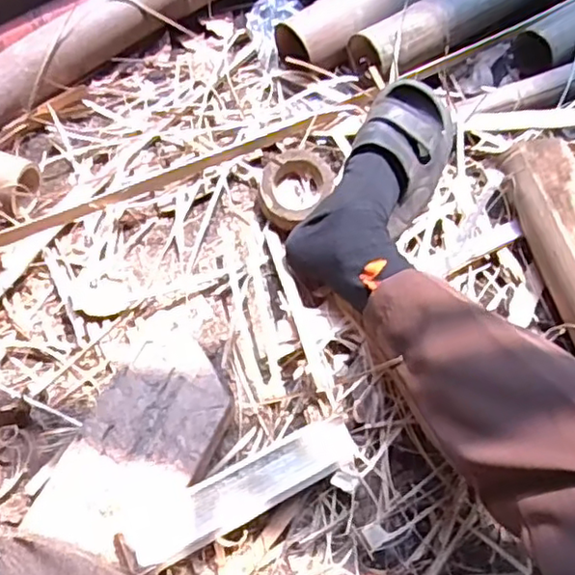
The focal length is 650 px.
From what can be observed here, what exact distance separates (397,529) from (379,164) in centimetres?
36.9

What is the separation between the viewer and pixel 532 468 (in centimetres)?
45.1

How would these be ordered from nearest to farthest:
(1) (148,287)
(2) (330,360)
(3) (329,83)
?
(2) (330,360)
(1) (148,287)
(3) (329,83)

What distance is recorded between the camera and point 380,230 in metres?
0.66

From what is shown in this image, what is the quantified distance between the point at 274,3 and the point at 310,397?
0.53m

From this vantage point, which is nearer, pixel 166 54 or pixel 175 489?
pixel 175 489

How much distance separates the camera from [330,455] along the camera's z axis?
2.052ft

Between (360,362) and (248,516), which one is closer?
(248,516)

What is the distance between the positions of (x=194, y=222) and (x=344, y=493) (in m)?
0.35

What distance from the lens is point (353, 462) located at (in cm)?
63.1

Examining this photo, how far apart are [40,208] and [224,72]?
293 mm

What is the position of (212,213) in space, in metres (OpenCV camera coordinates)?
(-0.089, -0.088, 0.771)

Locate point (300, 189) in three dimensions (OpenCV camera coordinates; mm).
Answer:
(16, -119, 783)

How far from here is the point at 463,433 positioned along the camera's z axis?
507 millimetres

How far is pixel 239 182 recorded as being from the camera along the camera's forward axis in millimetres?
789

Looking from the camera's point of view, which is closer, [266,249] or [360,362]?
[360,362]

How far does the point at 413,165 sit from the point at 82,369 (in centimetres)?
42.1

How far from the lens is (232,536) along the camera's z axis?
58.2 centimetres

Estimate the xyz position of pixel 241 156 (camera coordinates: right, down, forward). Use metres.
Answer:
(-0.056, -0.160, 0.790)

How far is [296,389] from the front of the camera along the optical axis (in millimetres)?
668

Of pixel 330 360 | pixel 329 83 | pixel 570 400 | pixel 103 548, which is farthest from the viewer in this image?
pixel 329 83

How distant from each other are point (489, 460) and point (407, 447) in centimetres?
16.1

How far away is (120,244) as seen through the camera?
0.76 metres
